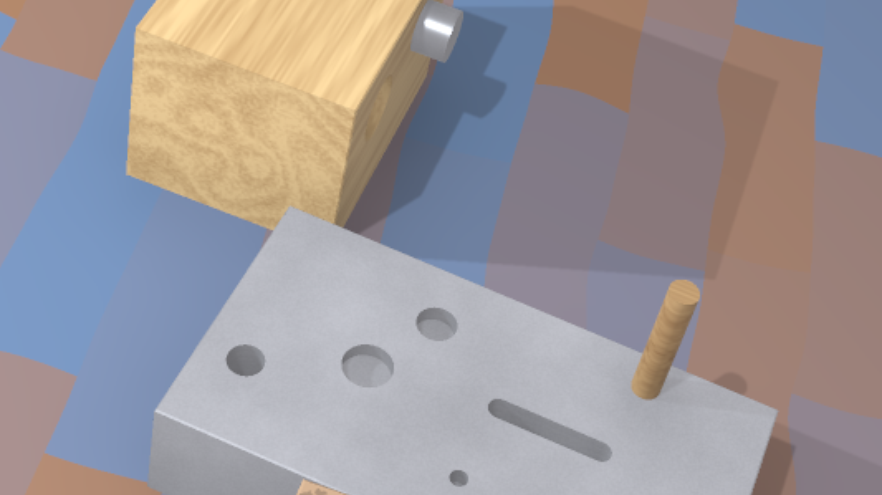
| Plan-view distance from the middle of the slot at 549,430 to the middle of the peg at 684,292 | 1.3 in |
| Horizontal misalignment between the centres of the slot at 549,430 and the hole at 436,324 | 1.8 in |
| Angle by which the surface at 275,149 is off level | 90° |
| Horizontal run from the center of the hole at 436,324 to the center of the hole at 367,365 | 1.0 in |
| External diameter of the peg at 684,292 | 0.3 in |
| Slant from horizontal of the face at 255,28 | 0° |
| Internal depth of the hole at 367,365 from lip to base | 0.2 in |
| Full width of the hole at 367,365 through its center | 0.6 in |
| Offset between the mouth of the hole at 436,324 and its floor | 0.2 in |
